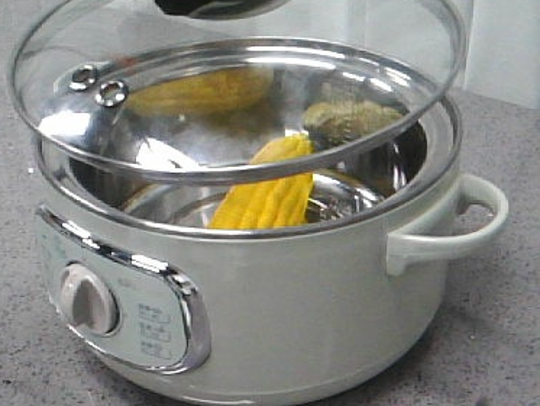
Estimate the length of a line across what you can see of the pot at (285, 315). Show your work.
Physical span ≈ 22.0 cm
Edge pixels: (36, 225), (457, 159)
Span in pixels = sqrt((457 - 36)^2 + (225 - 159)^2) = 426 px
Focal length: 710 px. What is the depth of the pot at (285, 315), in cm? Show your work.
Depth = focal length * physical span / span in pixels = 710 * 22.0 / 426 = 36.7 cm
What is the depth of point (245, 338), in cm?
35.0
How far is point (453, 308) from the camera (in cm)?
48.1
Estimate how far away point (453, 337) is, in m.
0.459
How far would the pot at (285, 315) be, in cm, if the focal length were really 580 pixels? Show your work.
Depth = focal length * physical span / span in pixels = 580 * 22.0 / 426 = 30.0 cm
